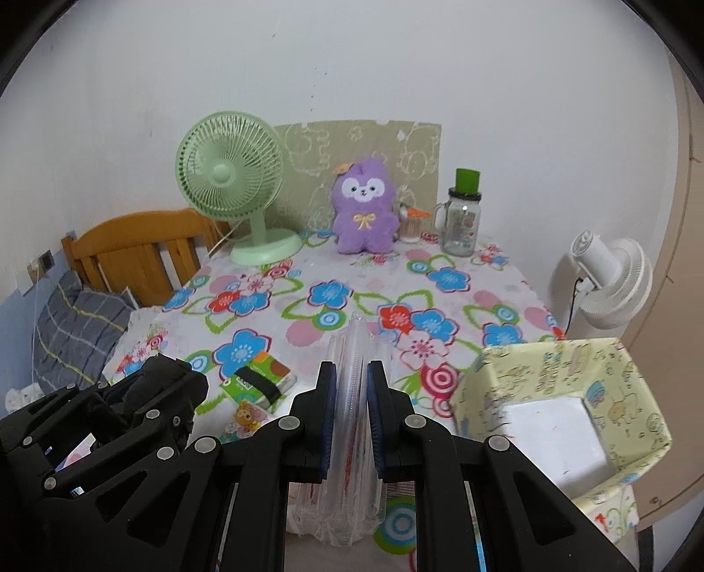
What's the 3D distance the surface at (451, 291) to the surface at (502, 253)? about 0.247 metres
How far is the surface at (529, 292) to the surface at (419, 74)? about 0.531 metres
How far off is the surface at (502, 253) from whoever took this picture? about 0.565 metres
